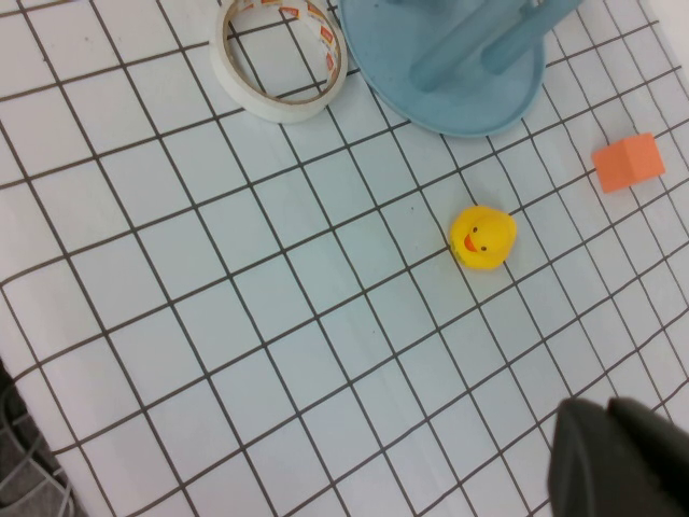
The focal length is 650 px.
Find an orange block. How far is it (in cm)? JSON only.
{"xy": [628, 162], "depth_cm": 53.1}
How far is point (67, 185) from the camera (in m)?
0.376
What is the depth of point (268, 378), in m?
0.403
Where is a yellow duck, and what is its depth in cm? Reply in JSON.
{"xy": [484, 232], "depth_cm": 44.9}
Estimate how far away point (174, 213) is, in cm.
39.9
